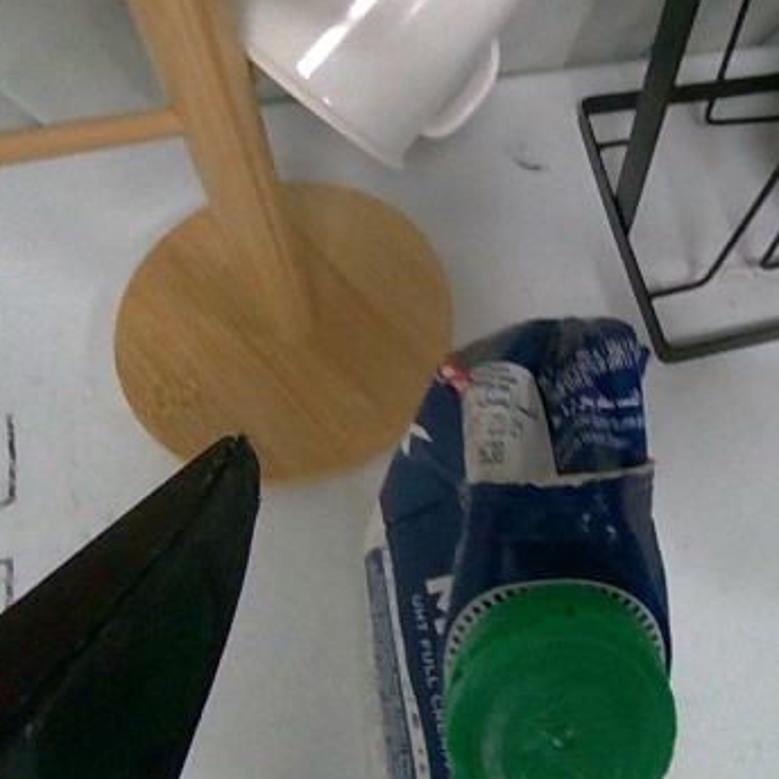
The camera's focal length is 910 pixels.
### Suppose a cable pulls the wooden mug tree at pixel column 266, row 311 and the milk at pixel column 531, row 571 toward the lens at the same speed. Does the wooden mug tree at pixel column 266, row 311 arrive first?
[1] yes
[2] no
[2]

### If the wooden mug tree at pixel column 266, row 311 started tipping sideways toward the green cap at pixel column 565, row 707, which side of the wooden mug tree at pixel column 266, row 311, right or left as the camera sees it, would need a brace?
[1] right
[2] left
[1]

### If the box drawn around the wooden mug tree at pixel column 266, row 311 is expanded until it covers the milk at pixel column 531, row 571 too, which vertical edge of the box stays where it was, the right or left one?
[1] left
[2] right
[1]

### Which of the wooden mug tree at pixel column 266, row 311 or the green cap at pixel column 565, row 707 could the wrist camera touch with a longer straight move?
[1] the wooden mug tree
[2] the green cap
[1]

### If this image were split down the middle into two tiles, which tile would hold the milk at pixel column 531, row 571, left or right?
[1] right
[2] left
[1]

